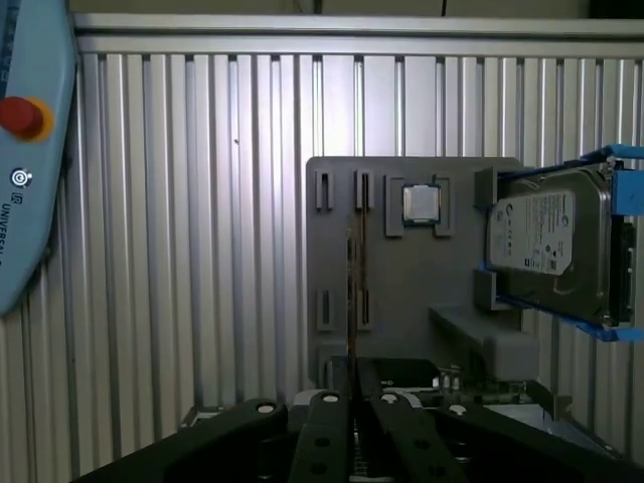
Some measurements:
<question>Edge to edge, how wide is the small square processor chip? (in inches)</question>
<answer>That'd be about 1.3 inches.</answer>
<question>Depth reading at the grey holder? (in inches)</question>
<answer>Around 14.8 inches.</answer>
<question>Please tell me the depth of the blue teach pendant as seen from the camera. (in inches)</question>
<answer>Its depth is about 12.9 inches.</answer>
